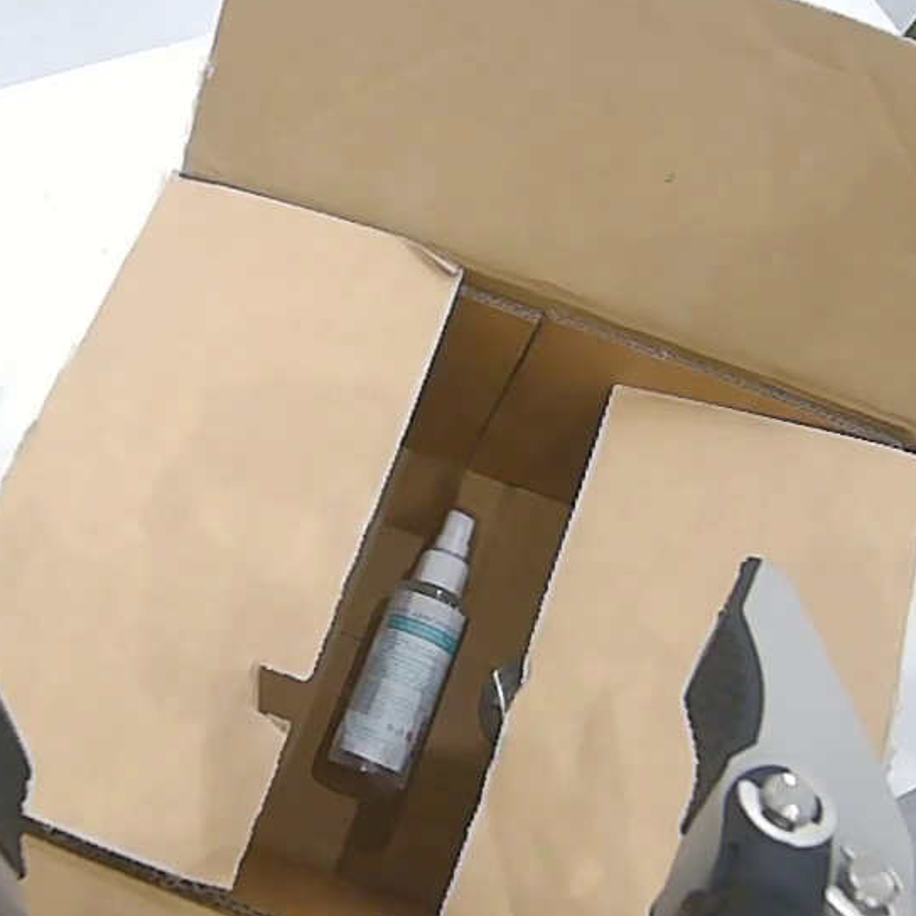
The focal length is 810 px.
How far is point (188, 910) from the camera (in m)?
0.230
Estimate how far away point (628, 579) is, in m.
0.295
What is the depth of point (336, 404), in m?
0.278
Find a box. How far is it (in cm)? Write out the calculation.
Position in the image: (618, 252)
Edges: (66, 366), (898, 656)
Size in pixels = √((898 − 66)² + (656 − 366)²) = 881 px
Actual size ≈ 30.4 cm
Distance from the camera = focal length × actual size / size in pixels = 810 × 30.4 / 881 = 28.0 cm
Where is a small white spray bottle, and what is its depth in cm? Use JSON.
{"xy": [424, 623], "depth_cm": 37.2}
